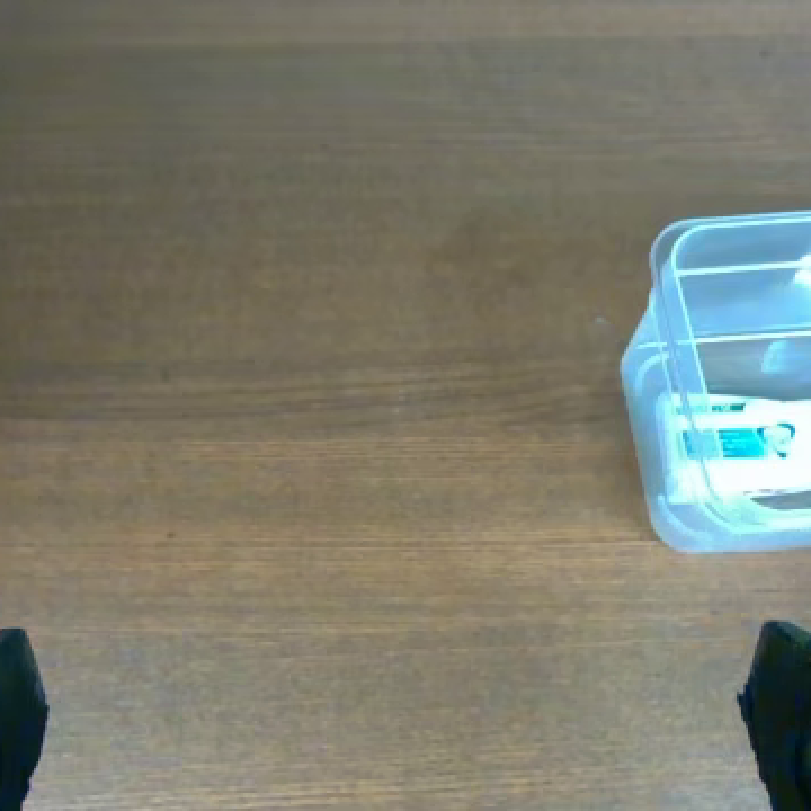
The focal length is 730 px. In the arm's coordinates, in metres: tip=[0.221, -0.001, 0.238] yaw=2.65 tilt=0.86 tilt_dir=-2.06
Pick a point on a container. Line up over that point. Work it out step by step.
Container: pixel (796, 296)
Spot straight below the gripper: (399, 706)
Gap right in the picture ≈ 0.194 m
Gap up in the picture ≈ 0.188 m
Picture right, in the arm's axes = (cos(yaw), sin(yaw)) = (cos(2.65), sin(2.65)) = (-0.882, 0.472)
Picture up, in the arm's axes = (-sin(yaw), cos(yaw)) = (-0.472, -0.882)
Move = gap right × picture right + gap up × picture up = 0.194 × (-0.882, 0.472) + 0.188 × (-0.472, -0.882) = (-0.260, -0.074) m
New position = tip + move = (0.221, -0.001) + (-0.260, -0.074) = (-0.039, -0.075) m
Distance to move = √((-0.260)² + (-0.074)²) = 0.270 m
Lined up before moving (within 0.02 m)? 0.270 ≥ 0.02, so no
